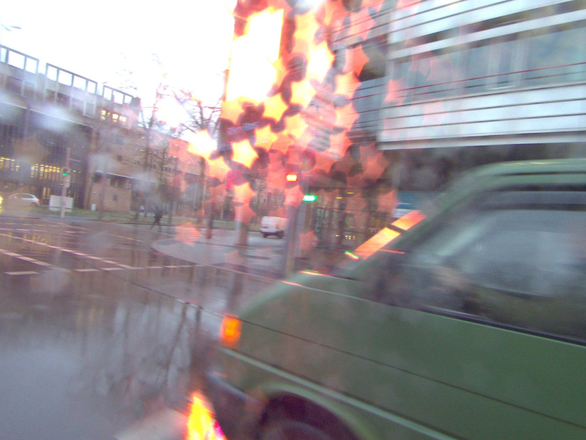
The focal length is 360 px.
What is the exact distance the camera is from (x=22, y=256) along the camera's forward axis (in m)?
9.02

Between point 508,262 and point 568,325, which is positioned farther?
point 568,325

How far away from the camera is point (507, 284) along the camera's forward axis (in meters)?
1.37

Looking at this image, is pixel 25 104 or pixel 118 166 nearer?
pixel 25 104

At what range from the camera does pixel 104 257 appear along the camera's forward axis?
10761 millimetres

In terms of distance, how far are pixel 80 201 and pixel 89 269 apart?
56.8 metres

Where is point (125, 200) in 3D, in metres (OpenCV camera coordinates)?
(-29.88, -3.22, 62.94)

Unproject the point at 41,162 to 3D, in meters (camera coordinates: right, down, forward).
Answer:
(-35.29, -7.75, 49.53)

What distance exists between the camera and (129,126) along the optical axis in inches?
1138

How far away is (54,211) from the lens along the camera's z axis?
3362 centimetres

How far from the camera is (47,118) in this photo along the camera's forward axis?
53149 millimetres

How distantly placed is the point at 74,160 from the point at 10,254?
1774cm

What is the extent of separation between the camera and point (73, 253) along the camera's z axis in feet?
35.1

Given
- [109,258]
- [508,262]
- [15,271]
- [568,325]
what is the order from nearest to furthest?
[508,262] → [568,325] → [15,271] → [109,258]

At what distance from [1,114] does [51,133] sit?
2551 cm

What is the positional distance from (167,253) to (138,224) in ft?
50.6

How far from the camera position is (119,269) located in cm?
916

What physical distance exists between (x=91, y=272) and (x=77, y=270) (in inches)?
14.8

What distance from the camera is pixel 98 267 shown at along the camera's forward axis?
8.90 meters

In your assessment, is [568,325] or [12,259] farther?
[12,259]

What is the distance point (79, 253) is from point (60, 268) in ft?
11.0

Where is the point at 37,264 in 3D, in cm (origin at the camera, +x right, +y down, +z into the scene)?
(-608, 101, 831)

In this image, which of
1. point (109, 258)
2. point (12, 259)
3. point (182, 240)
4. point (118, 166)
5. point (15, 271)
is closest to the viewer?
point (15, 271)
